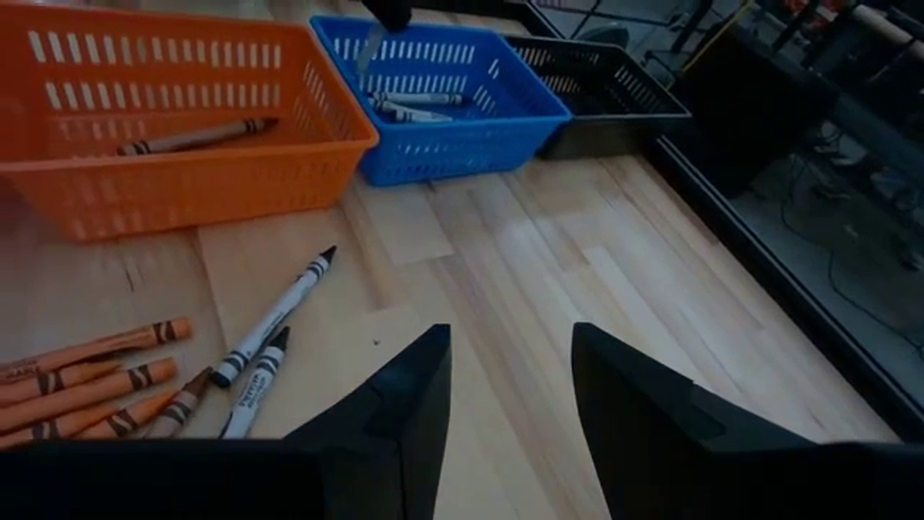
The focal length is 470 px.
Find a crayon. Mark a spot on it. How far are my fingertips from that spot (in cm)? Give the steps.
Where the fingertips would meet: at (512, 341), depth ≈ 10.9 cm
Crayon: at (233, 366), depth ≈ 19.6 cm
Forward = object depth − fingertip depth = 19.6 − 10.9 = 8.7 cm
Right of the fingertips ≈ -10.9 cm
Down from the fingertips ≈ 2.6 cm
Distance = √(forward² + right² + down²) = √(8.7² + (-10.9)² + 2.6²) = 14.2 cm
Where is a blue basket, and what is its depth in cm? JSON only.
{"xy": [435, 58], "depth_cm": 36.3}
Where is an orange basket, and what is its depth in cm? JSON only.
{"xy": [120, 77], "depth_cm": 25.0}
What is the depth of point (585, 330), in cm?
10.0
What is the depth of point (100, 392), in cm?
17.5
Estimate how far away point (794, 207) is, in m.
2.424
